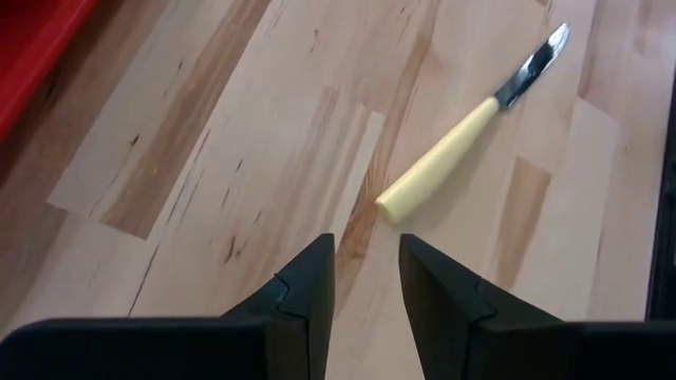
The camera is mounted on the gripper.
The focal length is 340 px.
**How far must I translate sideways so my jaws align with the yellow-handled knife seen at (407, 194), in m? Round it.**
right: 0.03

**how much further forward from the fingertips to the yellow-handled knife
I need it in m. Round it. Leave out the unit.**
0.08

